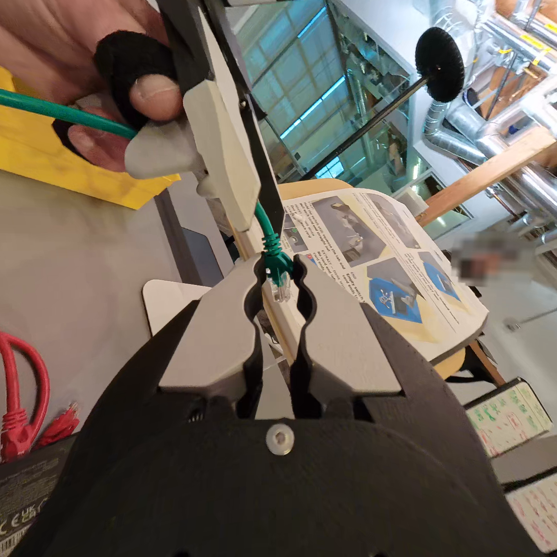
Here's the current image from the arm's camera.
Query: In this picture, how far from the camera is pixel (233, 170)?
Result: ~10 cm
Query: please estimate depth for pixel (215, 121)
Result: ~9 cm
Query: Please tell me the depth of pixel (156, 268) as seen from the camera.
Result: ~38 cm
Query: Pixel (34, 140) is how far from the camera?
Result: ~26 cm
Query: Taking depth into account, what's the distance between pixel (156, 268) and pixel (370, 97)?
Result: ~631 cm
